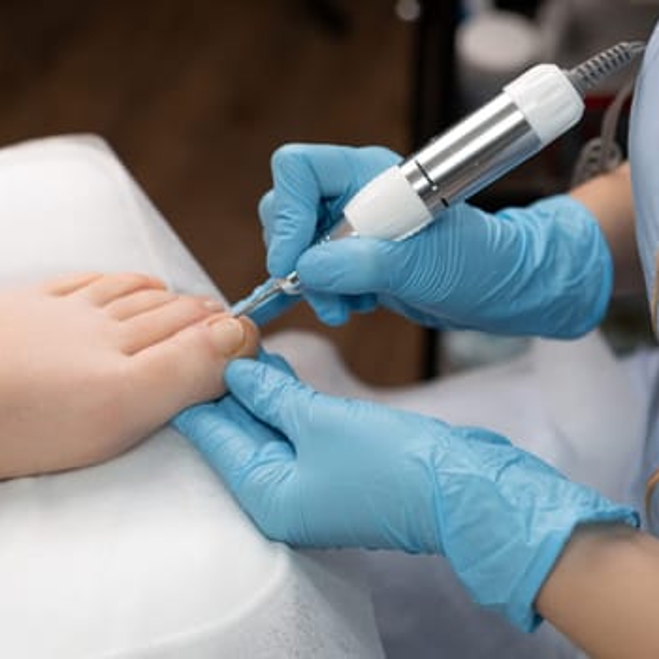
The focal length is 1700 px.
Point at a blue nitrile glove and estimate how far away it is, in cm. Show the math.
Location: (392, 484)
Edge pixels: (181, 413), (633, 522)
Size in pixels = sqrt((633 - 181)**2 + (522 - 413)**2) = 465 px
Actual size ~ 18.2 cm
Distance = focal length * actual size / size in pixels = 1700 * 18.2 / 465 = 66.5 cm
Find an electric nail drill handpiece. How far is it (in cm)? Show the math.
Location: (458, 162)
Edge pixels: (236, 313), (639, 42)
Size in pixels = sqrt((639 - 236)**2 + (313 - 42)**2) = 486 px
Actual size ~ 18.7 cm
Distance = focal length * actual size / size in pixels = 1700 * 18.7 / 486 = 65.4 cm
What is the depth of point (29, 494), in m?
0.676
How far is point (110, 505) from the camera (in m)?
0.670
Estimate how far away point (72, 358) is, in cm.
69.8
